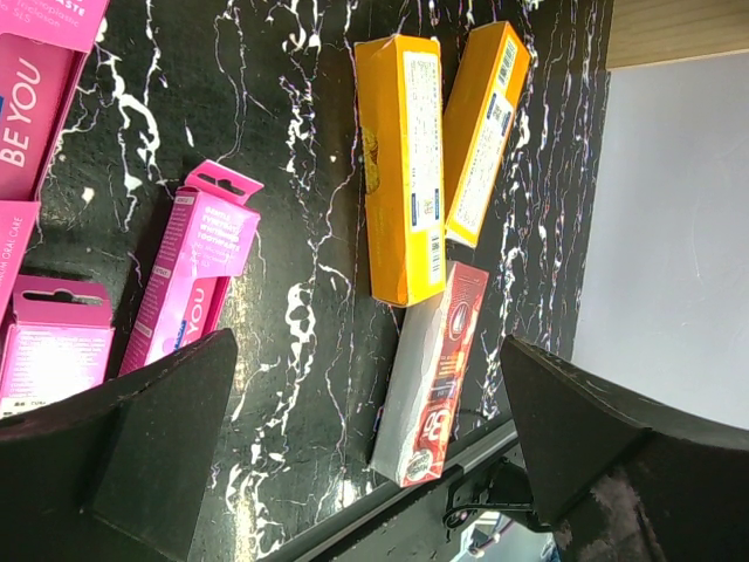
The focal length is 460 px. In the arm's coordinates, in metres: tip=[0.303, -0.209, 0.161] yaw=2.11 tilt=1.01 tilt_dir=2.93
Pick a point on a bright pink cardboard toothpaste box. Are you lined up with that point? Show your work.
Bright pink cardboard toothpaste box: at (48, 38)
Where the gripper would land if lowered vertically: (194, 289)
Gap right in the picture ≈ -0.053 m
Gap up in the picture ≈ 0.104 m
Picture right, in the arm's axes = (cos(yaw), sin(yaw)) = (cos(2.11), sin(2.11)) = (-0.513, 0.858)
Picture up, in the arm's axes = (-sin(yaw), cos(yaw)) = (-0.858, -0.513)
Move = gap right · picture right + gap up · picture up = -0.053 · (-0.513, 0.858) + 0.104 · (-0.858, -0.513) = (-0.062, -0.099) m
New position = tip + move = (0.303, -0.209) + (-0.062, -0.099) = (0.241, -0.308) m
Distance to move = √((-0.062)² + (-0.099)²) = 0.117 m
Lined up (within 0.02 m)? 0.117 ≥ 0.02, so no
